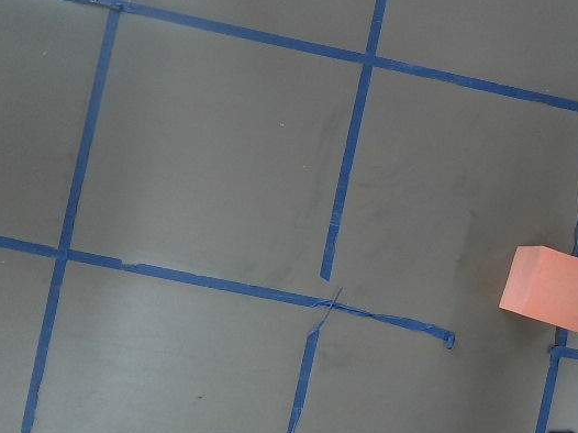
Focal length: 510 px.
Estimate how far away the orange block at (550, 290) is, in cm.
43.7
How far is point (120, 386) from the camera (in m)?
0.478
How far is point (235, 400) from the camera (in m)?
0.483
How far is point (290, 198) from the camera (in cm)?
48.4
